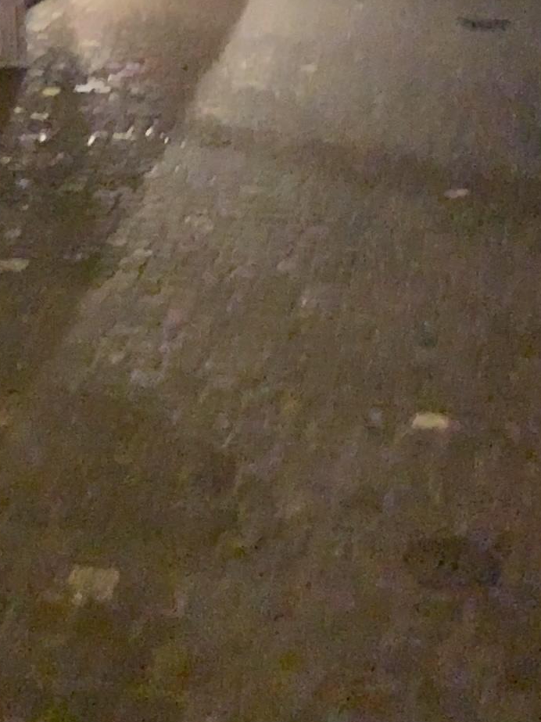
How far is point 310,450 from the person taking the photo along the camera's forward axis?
113 inches

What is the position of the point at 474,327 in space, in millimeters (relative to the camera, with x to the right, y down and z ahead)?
(589, -98, 3579)

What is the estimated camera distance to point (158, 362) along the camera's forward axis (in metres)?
3.28

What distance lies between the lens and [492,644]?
7.34 feet

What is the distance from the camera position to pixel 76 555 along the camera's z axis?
2.44 metres

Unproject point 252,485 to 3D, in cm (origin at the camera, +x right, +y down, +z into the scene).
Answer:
(-4, 27, 271)

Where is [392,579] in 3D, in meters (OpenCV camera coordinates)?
(0.23, 0.41, 2.41)

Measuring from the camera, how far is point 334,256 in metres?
4.06

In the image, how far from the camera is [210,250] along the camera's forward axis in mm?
4062

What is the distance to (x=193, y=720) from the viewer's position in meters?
2.04

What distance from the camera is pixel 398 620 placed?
2.29 metres

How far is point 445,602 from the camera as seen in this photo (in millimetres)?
2345
